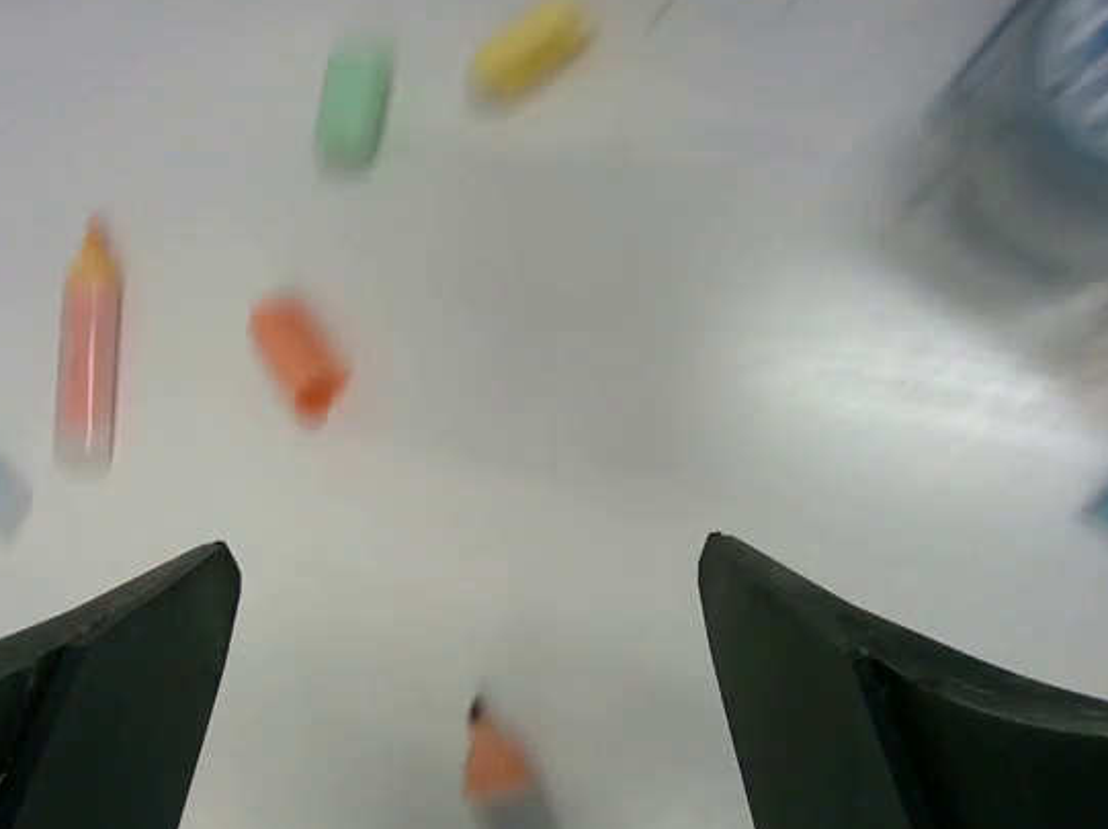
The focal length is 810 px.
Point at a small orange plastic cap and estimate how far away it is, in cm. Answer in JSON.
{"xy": [293, 344], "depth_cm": 29.6}
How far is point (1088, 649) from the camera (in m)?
0.225
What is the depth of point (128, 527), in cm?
31.2
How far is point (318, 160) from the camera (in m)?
0.305
